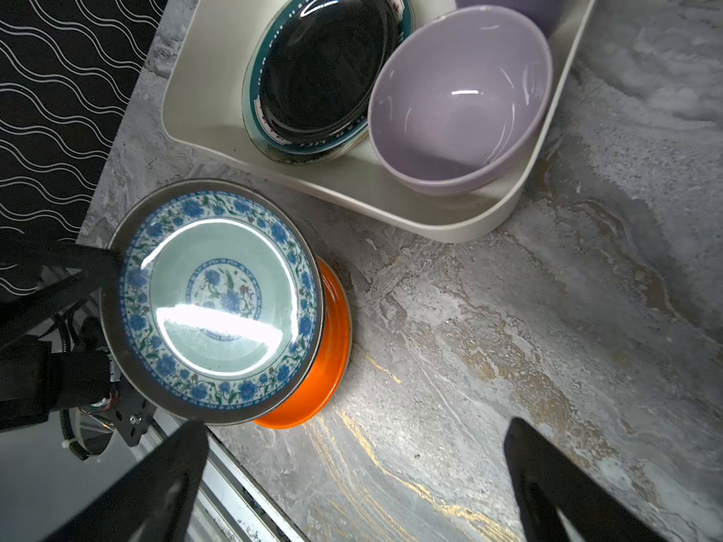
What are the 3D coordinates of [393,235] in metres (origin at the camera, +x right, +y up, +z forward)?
(0.028, 0.030, 0.271)

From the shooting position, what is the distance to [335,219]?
0.298 metres

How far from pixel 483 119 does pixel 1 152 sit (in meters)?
0.681

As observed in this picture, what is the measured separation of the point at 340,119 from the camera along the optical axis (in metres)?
0.280

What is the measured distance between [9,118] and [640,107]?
0.766 metres

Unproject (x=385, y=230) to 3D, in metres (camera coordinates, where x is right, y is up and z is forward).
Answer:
(0.021, 0.035, 0.275)

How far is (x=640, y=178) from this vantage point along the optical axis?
203 mm

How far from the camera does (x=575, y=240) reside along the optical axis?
0.701ft

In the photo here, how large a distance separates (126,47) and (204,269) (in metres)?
0.577

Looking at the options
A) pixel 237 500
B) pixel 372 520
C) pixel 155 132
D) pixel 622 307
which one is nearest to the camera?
pixel 622 307

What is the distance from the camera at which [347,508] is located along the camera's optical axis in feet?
0.837

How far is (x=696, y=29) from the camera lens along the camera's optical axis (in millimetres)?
201

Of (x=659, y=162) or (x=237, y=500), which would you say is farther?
(x=237, y=500)

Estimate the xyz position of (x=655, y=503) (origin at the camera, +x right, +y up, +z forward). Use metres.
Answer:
(0.169, -0.125, 0.182)

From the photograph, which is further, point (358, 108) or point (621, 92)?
point (358, 108)

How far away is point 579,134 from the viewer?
0.724ft

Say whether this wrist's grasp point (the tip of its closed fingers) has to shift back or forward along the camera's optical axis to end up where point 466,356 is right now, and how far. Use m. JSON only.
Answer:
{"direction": "forward", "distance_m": 0.137}

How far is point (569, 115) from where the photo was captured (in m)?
0.225

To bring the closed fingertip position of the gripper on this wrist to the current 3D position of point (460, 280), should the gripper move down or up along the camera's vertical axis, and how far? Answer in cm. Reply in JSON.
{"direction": "up", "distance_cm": 4.1}

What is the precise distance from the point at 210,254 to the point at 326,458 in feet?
0.624

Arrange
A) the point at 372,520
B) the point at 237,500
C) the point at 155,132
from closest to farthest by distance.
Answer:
the point at 372,520
the point at 237,500
the point at 155,132

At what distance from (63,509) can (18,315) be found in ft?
1.389

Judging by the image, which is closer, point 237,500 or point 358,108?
point 358,108

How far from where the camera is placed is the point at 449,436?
9.09 inches

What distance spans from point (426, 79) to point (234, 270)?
0.639 feet

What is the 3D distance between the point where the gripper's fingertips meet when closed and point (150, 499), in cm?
5.2

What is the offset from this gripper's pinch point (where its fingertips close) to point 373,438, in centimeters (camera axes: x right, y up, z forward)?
(1.3, -8.1, 15.9)
